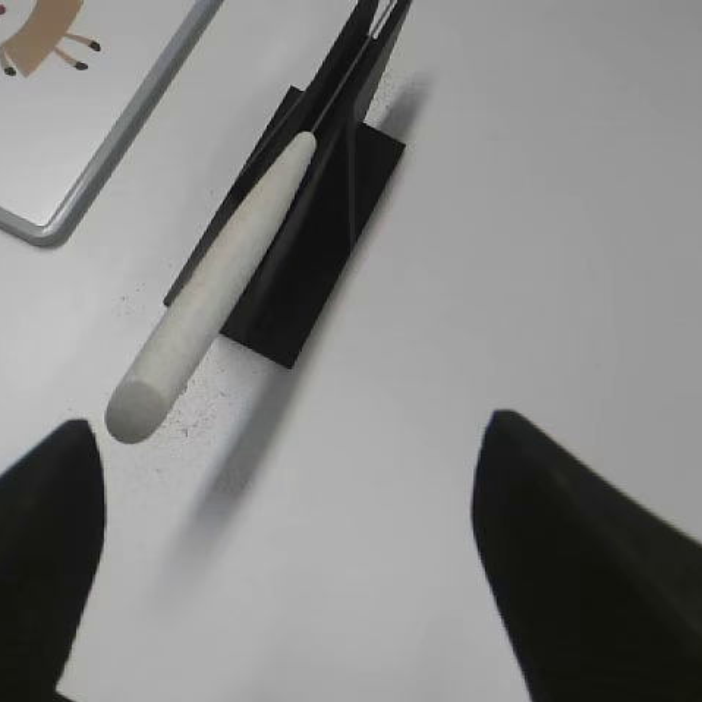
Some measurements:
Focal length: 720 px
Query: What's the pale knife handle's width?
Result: About 0.017m
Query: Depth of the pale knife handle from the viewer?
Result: About 0.225m
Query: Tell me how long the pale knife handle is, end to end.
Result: About 0.130m
